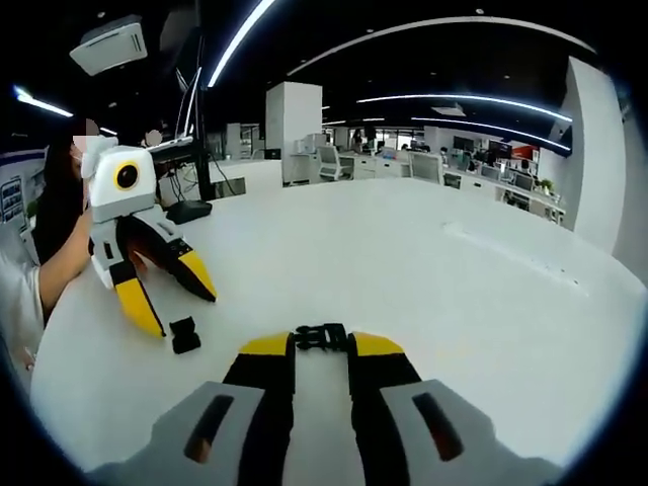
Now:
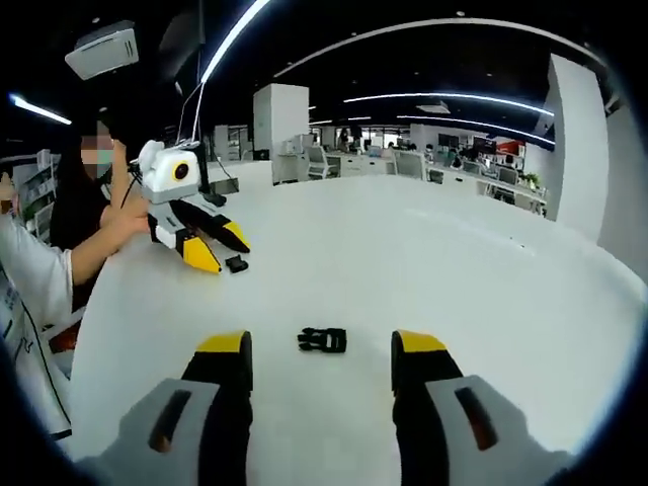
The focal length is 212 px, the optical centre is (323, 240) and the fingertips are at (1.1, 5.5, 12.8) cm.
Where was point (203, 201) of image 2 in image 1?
[160, 218]
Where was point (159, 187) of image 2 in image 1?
[98, 200]
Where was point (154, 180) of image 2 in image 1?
[92, 190]
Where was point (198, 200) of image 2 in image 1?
[154, 217]
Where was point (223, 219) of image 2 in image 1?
[182, 243]
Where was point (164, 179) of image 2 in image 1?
[104, 189]
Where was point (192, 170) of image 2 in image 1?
[145, 175]
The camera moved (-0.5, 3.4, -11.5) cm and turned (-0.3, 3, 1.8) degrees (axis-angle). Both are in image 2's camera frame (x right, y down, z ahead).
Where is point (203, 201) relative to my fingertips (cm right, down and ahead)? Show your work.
Same point in image 1: (160, 218)
Lens distortion: too large to triangulate
Depth by eye ≈ 26.9 cm
Right of the camera ≈ -17.5 cm
Down from the camera ≈ -5.5 cm
From the fingertips = (right, down, depth) - fingertips = (-17.5, -5.5, 26.9) - (1.1, 5.5, 12.8) = (-18.6, -11.0, 14.1) cm
Would closing now pinch that exact spot? no
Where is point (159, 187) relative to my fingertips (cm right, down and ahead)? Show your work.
Same point in image 1: (98, 200)
Lens distortion: too large to triangulate
Depth by eye ≈ 20.2 cm
Right of the camera ≈ -20.7 cm
Down from the camera ≈ -6.6 cm
From the fingertips = (right, down, depth) - fingertips = (-20.7, -6.6, 20.2) - (1.1, 5.5, 12.8) = (-21.8, -12.1, 7.4) cm
Would closing now pinch that exact spot? no
